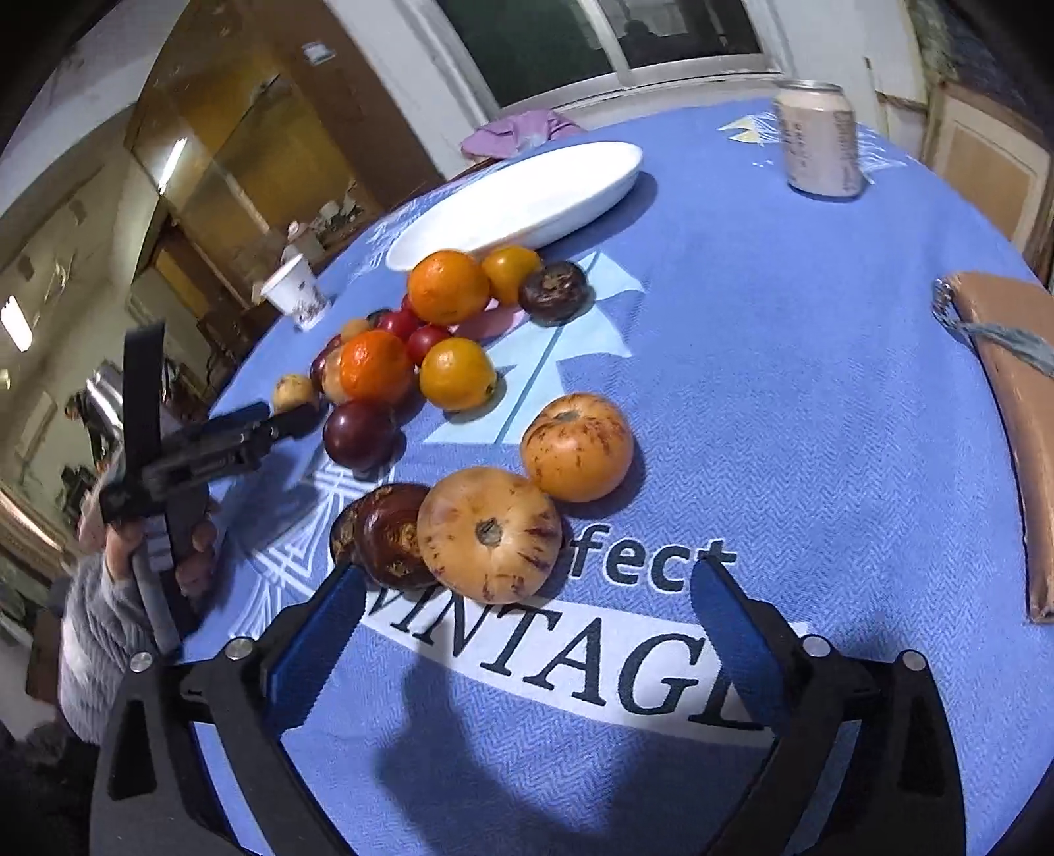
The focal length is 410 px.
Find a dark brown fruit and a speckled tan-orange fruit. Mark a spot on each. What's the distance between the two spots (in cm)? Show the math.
Dark brown fruit: pixel (554, 292), depth ≈ 20.9 cm
Speckled tan-orange fruit: pixel (488, 530), depth ≈ 12.2 cm
Difference in the image plane ≈ 11.3 cm
Depth difference = 20.9 - 12.2 = 8.7 cm
Distance = √(difference in the image plane² + depth difference²) = √(11.3² + 8.7²) = 14.3 cm
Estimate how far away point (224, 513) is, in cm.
27.8
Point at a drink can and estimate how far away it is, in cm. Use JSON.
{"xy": [810, 159], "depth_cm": 17.6}
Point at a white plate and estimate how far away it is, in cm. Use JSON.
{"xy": [535, 200], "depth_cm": 35.8}
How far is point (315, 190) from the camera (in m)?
1.204
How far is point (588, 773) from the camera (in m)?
0.087
